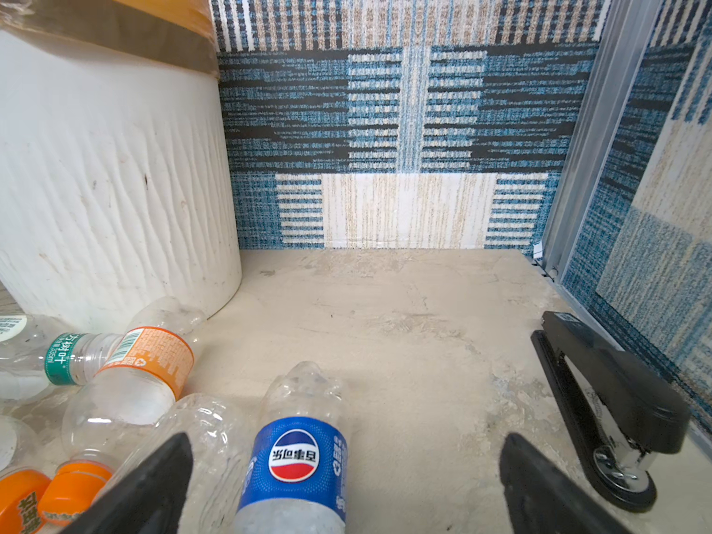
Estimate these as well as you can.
Query: Picture this frame reflected across its vertical center line. On which side of the black stapler, left or right, does the bottle at pixel (x=291, y=510) land?
Result: right
Query: Suppose I rotate this shot 90° clockwise to make it portrait. Will the black stapler sit lower or higher in the frame than the bottle at pixel (x=291, y=510)?
Result: lower
Query: Trimming the image from the top edge downward, which of the bottle at pixel (x=291, y=510) or the black stapler stays visible longer?
Result: the bottle
